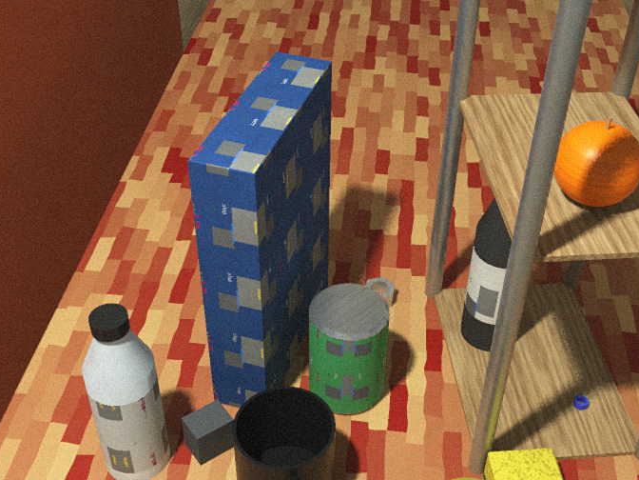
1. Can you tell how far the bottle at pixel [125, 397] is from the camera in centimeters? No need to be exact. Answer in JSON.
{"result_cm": 68}
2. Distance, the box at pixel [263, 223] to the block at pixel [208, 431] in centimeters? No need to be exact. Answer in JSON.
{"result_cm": 20}
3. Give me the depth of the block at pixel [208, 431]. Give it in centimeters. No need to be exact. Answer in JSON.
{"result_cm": 75}
